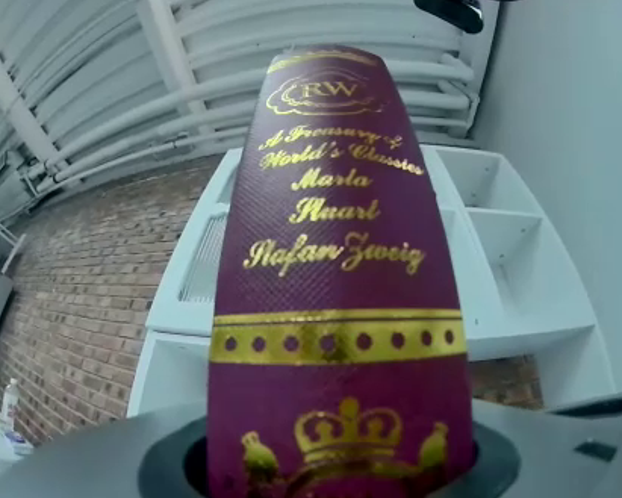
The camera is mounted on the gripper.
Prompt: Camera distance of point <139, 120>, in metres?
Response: 1.232 m.

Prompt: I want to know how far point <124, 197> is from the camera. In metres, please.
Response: 1.364 m.

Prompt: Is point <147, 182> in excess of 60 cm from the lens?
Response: Yes.

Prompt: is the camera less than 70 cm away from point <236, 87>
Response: No.

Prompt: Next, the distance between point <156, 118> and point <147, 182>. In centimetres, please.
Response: 52.3 cm.

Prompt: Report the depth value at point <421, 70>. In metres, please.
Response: 0.937 m.

